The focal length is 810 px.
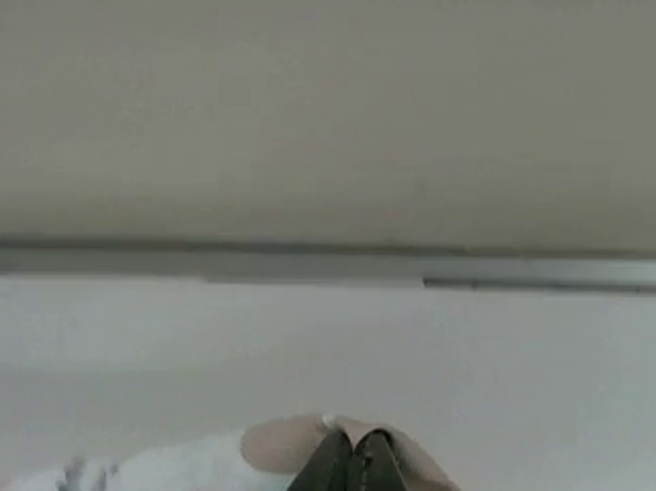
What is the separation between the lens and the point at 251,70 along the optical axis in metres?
0.512

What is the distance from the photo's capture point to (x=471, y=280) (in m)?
0.587

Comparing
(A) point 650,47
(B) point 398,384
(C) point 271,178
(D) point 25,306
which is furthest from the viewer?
(D) point 25,306

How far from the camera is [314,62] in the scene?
49.3 cm

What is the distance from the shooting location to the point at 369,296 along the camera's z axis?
1.975ft

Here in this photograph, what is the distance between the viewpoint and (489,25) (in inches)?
17.21

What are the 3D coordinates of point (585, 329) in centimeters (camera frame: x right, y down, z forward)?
(17.5, 5.7, 53.5)

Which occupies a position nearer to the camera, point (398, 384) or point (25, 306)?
point (398, 384)

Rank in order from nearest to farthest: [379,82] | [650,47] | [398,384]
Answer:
[650,47] → [379,82] → [398,384]

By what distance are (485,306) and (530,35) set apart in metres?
0.203

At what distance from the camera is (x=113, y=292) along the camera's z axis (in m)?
0.681

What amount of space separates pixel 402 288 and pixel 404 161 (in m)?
0.097

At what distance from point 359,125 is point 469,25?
0.115 m

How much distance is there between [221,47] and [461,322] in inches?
9.53

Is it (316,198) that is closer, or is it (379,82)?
(379,82)

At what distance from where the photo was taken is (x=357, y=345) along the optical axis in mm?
582

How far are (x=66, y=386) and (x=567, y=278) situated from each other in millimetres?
396

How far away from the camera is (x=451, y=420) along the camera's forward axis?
52.8 cm

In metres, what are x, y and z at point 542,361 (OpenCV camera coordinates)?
(0.145, 0.078, 0.531)

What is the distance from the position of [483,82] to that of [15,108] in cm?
34.0

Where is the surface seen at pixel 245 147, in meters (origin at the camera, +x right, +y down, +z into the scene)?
(-0.057, -0.067, 0.583)

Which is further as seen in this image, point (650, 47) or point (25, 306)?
point (25, 306)

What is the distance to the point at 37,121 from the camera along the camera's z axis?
0.612m
